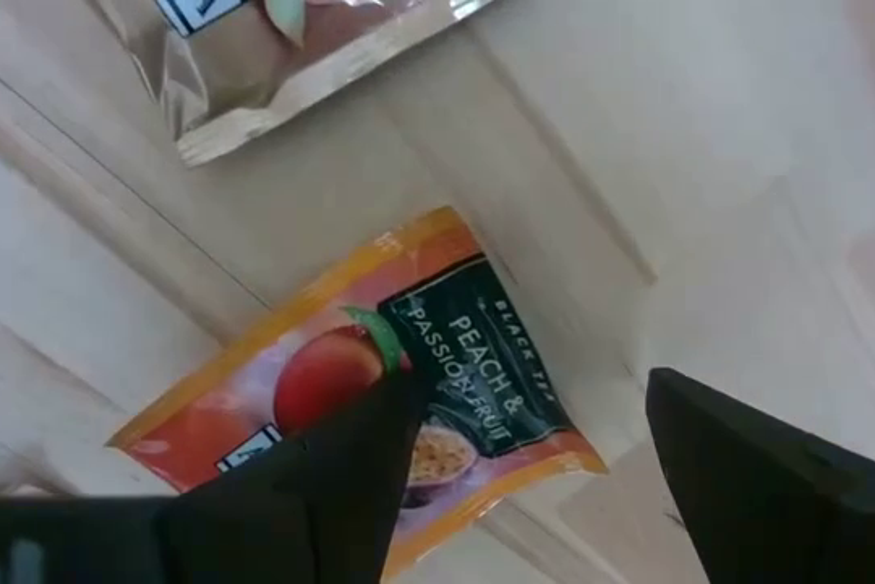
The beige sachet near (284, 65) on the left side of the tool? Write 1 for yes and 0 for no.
1
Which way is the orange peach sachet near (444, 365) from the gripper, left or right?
Left
